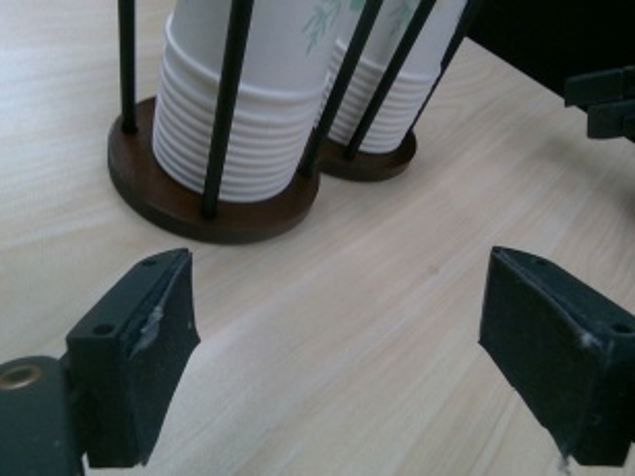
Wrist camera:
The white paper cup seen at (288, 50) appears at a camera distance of 161 millimeters.
